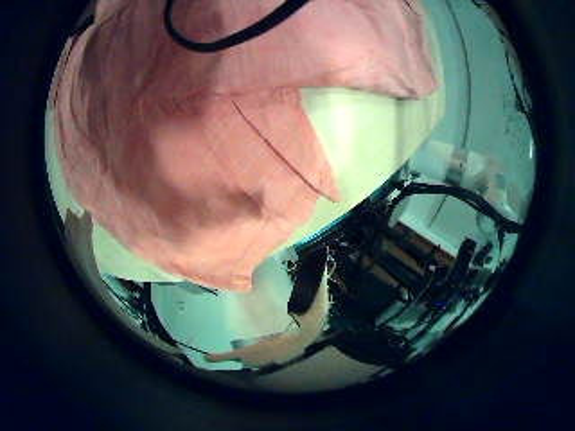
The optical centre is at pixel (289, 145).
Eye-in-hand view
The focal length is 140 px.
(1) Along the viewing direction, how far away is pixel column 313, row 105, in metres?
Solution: 0.088
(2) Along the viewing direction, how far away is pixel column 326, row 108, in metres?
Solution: 0.093
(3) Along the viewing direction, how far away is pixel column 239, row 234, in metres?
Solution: 0.090
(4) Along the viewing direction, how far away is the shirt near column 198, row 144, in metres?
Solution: 0.065
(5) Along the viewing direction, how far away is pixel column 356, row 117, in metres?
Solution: 0.108
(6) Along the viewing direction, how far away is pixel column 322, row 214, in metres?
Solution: 0.122
